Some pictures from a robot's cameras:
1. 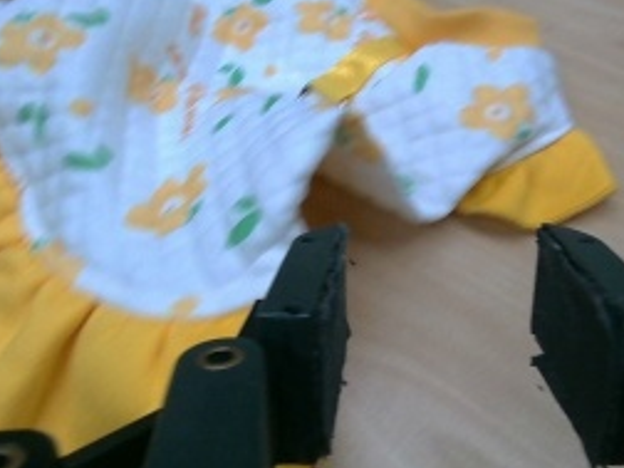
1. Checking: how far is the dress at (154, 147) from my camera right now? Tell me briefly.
Depth: 20 cm.
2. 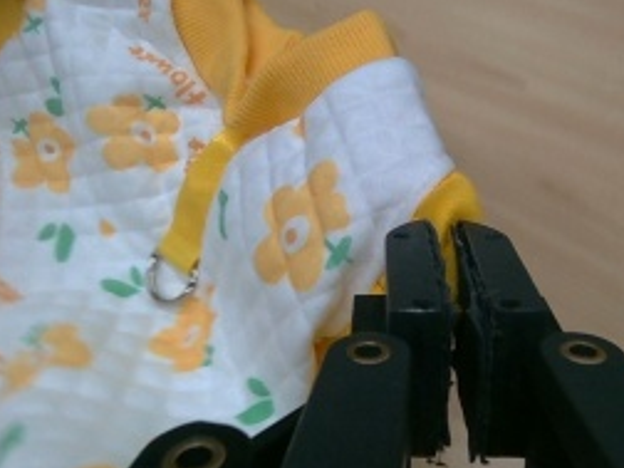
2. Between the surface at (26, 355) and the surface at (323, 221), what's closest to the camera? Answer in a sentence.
The surface at (323, 221) is nearer the lens.
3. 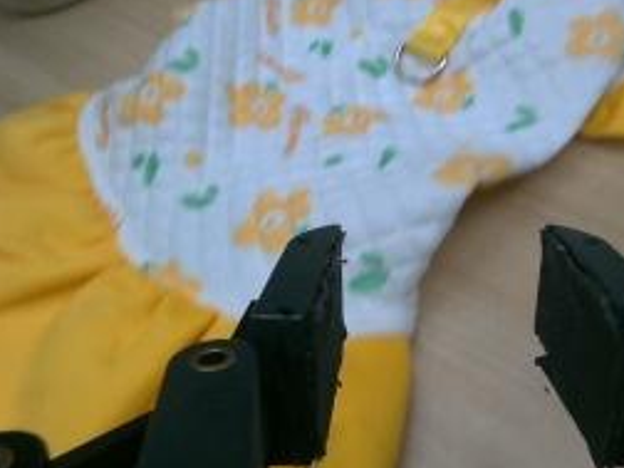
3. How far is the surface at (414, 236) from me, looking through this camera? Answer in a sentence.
It's 17 cm away.
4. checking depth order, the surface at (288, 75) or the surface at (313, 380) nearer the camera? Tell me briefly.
the surface at (313, 380)
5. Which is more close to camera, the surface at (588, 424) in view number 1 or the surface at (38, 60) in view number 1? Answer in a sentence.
I'd say the surface at (588, 424) in view number 1.
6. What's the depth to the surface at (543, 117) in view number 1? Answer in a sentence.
The camera is 20 cm from the surface at (543, 117) in view number 1.
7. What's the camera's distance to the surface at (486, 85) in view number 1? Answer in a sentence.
It's 21 cm away.
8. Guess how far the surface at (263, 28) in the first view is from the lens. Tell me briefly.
About 27 cm from the camera.
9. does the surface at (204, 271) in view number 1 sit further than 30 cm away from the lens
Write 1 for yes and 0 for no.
0
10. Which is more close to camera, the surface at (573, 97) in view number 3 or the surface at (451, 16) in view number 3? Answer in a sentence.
That's the surface at (573, 97) in view number 3.
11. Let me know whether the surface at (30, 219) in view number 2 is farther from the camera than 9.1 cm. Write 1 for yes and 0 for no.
1
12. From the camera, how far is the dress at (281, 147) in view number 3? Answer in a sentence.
It's 22 cm away.
